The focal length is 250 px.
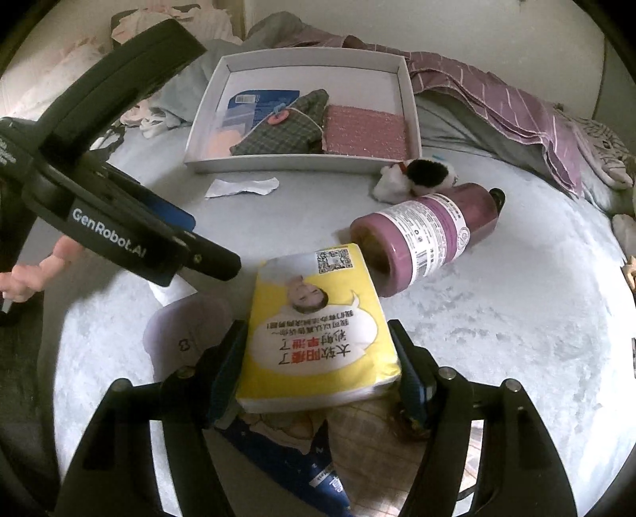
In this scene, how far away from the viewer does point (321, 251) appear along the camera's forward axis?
15.0 cm

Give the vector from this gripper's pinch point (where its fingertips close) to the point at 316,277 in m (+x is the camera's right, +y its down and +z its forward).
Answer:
(-0.001, -0.028, 0.003)

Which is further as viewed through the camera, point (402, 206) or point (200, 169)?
point (200, 169)

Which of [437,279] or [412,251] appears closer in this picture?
[412,251]

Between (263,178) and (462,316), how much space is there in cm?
22.3

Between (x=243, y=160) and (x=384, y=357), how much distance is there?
0.226 meters

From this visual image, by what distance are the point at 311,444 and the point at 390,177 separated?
20.9 cm

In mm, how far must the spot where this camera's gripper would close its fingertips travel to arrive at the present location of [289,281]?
30

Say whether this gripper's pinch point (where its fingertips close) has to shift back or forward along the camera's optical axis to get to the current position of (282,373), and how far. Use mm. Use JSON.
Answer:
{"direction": "back", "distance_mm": 40}

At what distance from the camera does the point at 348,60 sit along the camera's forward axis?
0.847 feet

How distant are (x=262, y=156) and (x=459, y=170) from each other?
0.833 ft

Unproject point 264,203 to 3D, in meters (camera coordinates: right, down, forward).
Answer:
(-0.047, -0.054, 0.216)

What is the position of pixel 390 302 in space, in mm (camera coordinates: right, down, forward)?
(51, 27, 158)

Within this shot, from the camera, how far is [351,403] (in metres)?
0.090

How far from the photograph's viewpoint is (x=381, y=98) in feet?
0.870

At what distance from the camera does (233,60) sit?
0.838ft

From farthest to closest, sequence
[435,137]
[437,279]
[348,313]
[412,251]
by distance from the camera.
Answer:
[435,137] > [437,279] > [412,251] > [348,313]

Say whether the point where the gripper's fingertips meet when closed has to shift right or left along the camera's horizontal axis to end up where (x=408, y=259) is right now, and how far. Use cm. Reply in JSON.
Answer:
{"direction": "right", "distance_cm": 5.2}

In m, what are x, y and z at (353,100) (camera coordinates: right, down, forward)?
(0.049, -0.211, 0.266)

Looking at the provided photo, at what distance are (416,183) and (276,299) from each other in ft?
0.462

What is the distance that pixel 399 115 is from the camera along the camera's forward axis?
24.6 cm

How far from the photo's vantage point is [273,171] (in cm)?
24.8

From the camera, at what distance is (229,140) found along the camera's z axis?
25.3 centimetres

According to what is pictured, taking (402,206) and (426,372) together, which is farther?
(402,206)

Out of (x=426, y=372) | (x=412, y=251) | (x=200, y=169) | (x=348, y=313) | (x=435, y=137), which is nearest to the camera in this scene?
(x=426, y=372)

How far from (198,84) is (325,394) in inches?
17.48

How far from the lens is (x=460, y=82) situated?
0.238 m
